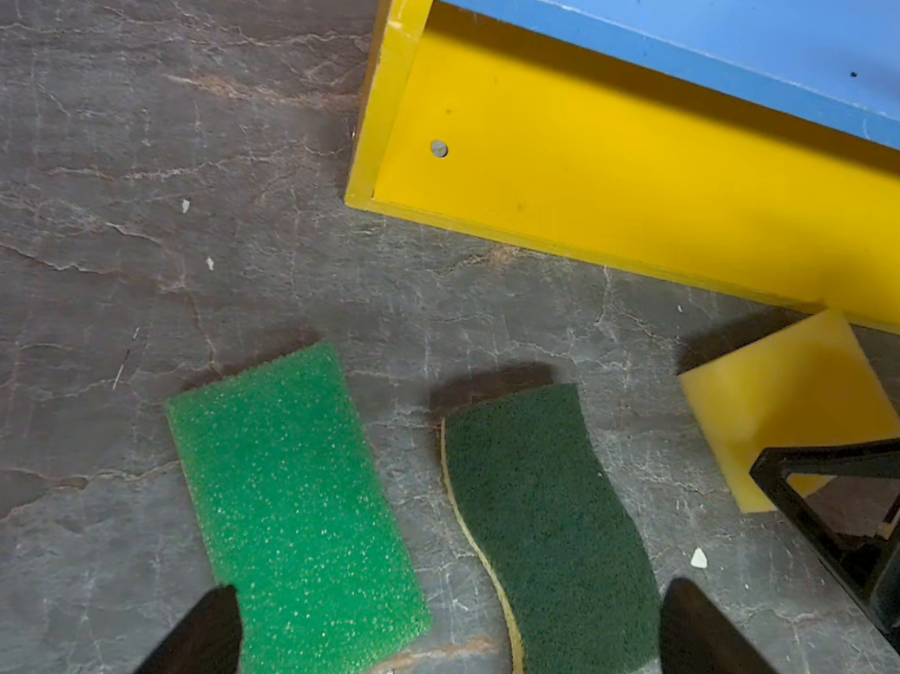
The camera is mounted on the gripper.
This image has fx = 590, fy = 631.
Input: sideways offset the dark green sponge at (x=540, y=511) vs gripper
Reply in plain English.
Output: The lateral move that lines the hand up with the dark green sponge at (x=540, y=511) is 0.037 metres right.
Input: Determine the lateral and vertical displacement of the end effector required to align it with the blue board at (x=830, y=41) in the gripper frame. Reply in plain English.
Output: The gripper is lined up with the blue board once it moves 0.136 metres right and 0.065 metres up.
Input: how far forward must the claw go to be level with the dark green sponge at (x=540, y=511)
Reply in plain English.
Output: The dark green sponge at (x=540, y=511) lies ahead of the gripper tips, along the gripper axis, by 0.114 metres.
